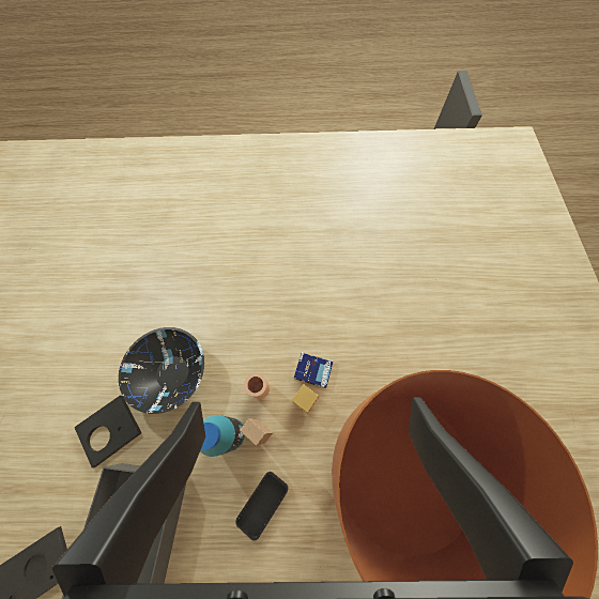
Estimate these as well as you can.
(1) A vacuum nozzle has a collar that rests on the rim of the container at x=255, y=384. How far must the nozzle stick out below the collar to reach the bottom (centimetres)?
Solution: 5.4
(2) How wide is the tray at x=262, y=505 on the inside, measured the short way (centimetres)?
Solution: 3.3
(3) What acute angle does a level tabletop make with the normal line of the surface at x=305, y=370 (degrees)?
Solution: 90
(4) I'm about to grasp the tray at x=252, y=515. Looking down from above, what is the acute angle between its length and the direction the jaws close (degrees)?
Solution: 54
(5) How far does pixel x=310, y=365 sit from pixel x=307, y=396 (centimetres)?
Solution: 5.4
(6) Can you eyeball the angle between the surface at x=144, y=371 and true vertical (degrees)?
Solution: 45
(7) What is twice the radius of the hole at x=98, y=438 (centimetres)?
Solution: 3.6
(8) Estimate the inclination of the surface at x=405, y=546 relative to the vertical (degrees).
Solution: 90
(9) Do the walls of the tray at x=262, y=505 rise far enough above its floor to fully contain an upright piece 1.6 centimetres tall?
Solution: nope
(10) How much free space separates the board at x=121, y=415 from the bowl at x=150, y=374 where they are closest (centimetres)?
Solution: 3.5
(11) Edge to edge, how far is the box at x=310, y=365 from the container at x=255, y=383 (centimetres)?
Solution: 4.1
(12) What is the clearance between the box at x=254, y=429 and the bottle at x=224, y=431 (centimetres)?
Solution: 0.9
